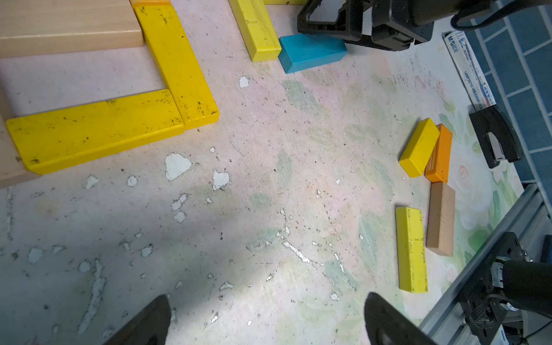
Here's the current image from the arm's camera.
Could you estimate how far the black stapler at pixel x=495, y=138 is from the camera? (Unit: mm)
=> Around 373 millimetres.
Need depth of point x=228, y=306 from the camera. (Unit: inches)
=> Around 5.7 inches.
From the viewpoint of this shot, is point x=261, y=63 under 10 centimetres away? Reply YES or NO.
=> NO.
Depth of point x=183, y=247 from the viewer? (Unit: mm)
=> Around 141 millimetres.
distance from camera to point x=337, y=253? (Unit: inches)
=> Around 7.8 inches.
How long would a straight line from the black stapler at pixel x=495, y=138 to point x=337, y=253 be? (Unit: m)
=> Around 0.391 metres.
